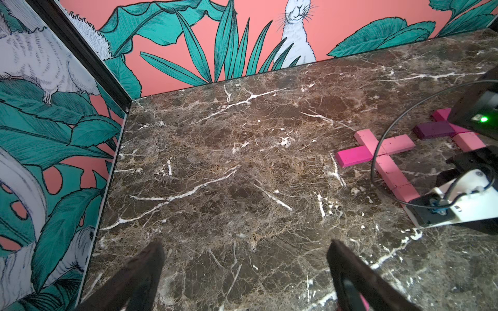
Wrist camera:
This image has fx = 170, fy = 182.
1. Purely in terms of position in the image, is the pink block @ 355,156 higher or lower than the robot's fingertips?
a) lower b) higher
b
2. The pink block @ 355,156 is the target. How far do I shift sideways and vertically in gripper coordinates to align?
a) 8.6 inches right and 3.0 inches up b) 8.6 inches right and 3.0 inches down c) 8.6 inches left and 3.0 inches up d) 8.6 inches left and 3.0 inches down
b
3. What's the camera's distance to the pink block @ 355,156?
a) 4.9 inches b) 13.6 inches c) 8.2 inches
b
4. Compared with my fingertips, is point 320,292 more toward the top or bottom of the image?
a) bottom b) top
a
